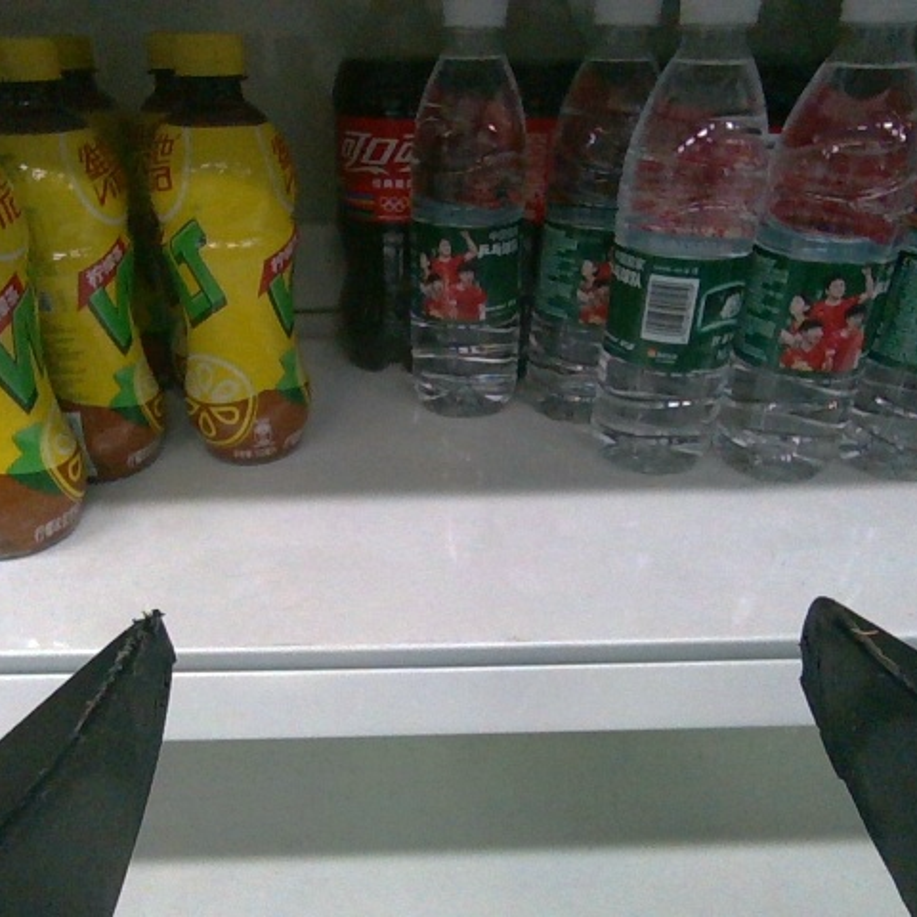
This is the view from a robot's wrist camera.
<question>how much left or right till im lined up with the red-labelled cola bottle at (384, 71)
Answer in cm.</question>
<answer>For the red-labelled cola bottle at (384, 71): 2.2 centimetres to the left.</answer>
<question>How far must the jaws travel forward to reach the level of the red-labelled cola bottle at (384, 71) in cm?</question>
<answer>Around 41.4 centimetres forward.</answer>
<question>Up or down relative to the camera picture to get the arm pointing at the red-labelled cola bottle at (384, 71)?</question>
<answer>Up in the wrist-cam view.</answer>
